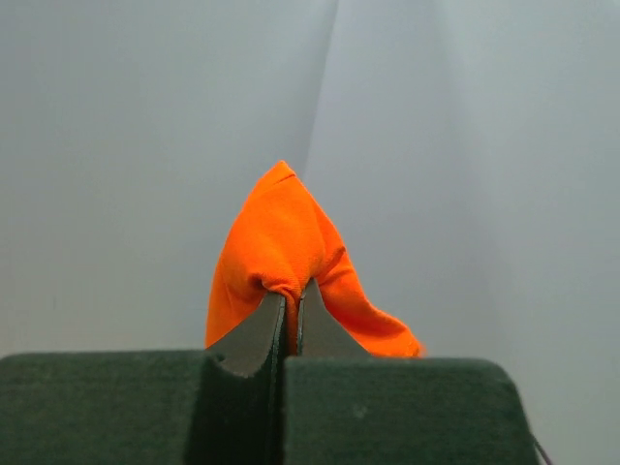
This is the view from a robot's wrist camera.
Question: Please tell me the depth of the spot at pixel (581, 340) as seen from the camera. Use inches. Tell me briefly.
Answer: Relative to the camera, the spot at pixel (581, 340) sits at a depth of 24.8 inches.

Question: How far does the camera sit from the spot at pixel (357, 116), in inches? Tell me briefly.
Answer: Measured from the camera, the spot at pixel (357, 116) is 24.4 inches away.

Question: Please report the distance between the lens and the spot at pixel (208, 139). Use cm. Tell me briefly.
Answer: The spot at pixel (208, 139) is at a depth of 66.5 centimeters.

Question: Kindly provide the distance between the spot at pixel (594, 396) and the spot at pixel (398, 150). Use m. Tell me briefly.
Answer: distance from the spot at pixel (594, 396) to the spot at pixel (398, 150) is roughly 0.540 meters

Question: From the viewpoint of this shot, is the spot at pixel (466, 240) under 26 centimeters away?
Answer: No

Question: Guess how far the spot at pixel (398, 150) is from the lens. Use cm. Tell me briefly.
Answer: Measured from the camera, the spot at pixel (398, 150) is 62.2 centimeters away.

